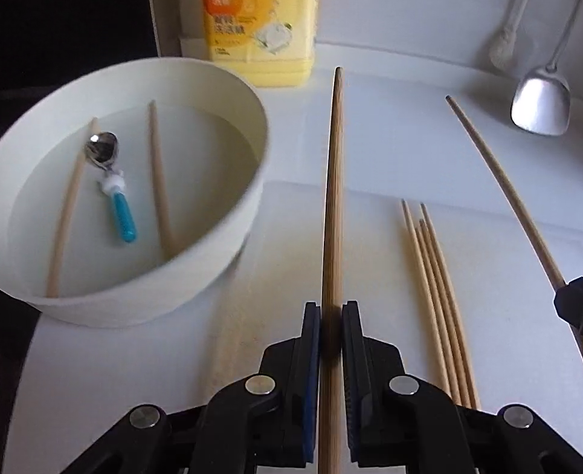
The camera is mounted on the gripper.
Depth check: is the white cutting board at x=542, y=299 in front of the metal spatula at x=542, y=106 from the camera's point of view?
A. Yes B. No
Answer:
A.
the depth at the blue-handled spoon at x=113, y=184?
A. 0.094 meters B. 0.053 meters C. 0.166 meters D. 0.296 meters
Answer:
D.
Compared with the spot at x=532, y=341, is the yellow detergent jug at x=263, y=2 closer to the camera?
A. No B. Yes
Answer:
A.
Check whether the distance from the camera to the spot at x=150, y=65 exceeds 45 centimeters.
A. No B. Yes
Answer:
A.
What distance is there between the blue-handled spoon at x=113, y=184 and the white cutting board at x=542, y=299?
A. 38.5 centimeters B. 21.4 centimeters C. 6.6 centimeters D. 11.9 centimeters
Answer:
A.
